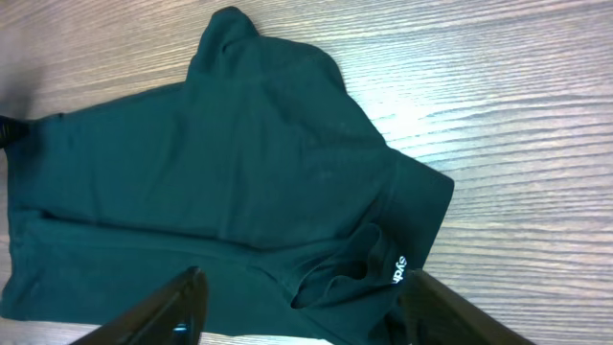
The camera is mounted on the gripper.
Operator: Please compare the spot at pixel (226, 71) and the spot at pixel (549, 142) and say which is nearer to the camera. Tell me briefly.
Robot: It's the spot at pixel (549, 142).
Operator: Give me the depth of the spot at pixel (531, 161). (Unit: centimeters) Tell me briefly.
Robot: 30.4 cm.
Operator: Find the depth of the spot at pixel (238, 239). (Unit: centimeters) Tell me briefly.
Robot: Looks like 37.4 cm.
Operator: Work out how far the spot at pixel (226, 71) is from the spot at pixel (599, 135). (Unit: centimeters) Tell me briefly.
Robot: The distance is about 38.7 cm.
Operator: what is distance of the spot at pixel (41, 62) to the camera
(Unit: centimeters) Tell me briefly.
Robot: I'd say 47.4 cm.
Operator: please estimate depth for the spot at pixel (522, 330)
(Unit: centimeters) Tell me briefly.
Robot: Maybe 30.0 cm.
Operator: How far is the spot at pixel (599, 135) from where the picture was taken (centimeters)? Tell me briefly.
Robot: The spot at pixel (599, 135) sits about 29.0 cm away.
